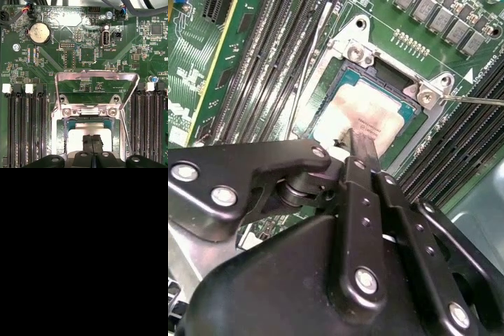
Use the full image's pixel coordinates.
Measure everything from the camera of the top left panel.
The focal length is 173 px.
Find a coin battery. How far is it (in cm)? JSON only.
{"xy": [39, 33], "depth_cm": 16.9}
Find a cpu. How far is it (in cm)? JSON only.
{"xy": [80, 131], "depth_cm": 16.8}
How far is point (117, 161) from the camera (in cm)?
9.8
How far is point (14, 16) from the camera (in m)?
0.17
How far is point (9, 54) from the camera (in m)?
0.17
